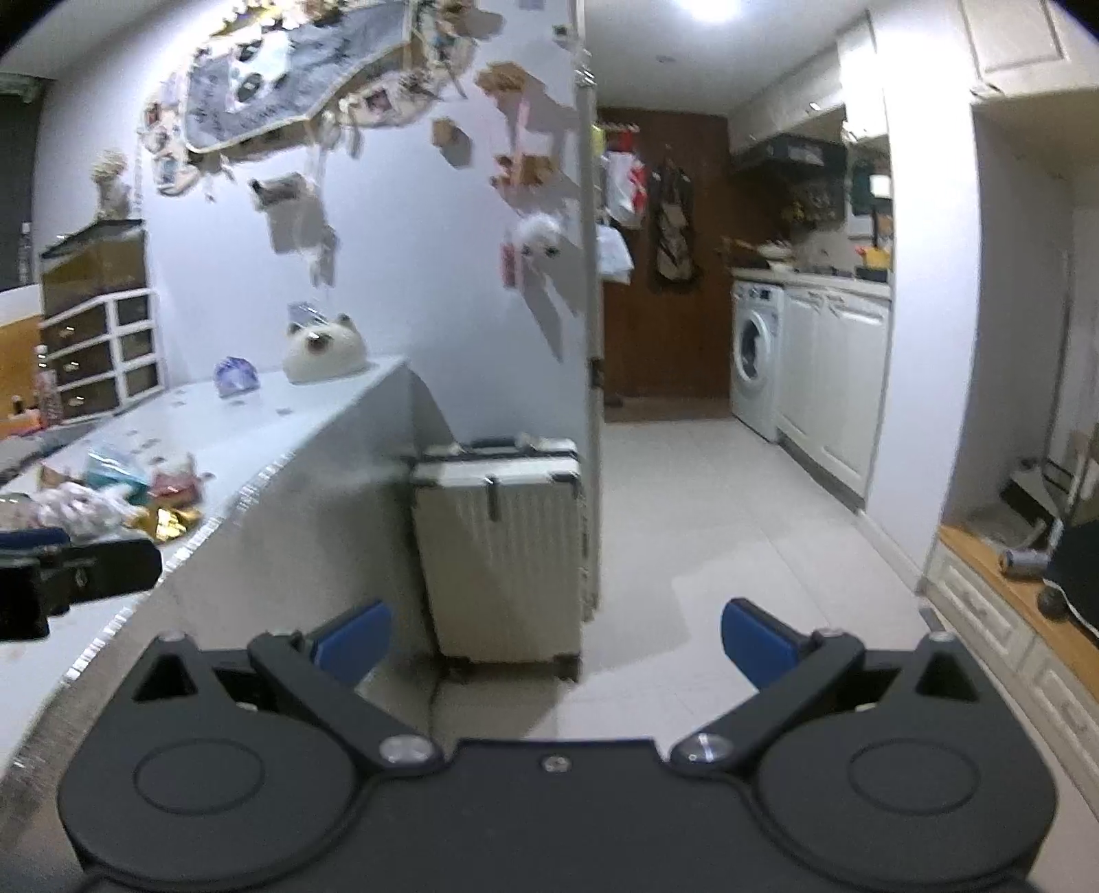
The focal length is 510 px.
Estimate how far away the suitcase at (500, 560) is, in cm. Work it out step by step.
Actual size ≈ 34.4 cm
Edges: (421, 563), (583, 558)
Size in pixels = √((583 − 421)² + (563 − 558)²) = 162 px
Distance = focal length × actual size / size in pixels = 510 × 34.4 / 162 = 108.3 cm
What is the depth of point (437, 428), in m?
1.177
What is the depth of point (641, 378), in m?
3.262
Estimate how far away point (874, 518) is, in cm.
163.3
